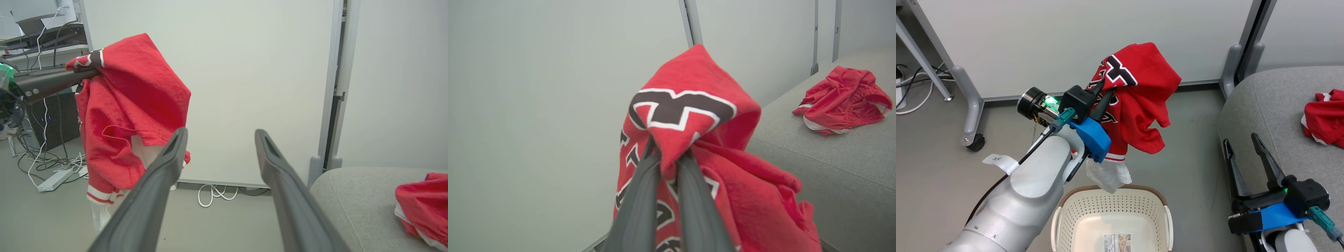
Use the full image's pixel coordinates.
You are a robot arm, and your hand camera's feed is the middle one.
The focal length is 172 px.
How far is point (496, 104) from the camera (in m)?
0.42
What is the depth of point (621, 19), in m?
0.53
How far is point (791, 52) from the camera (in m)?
1.11
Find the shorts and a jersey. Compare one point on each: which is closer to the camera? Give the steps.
Shorts: pixel (843, 99), depth ≈ 39.7 cm
Jersey: pixel (692, 115), depth ≈ 8.5 cm
Comparison: 8.5 < 39.7
Closer to the camera: jersey
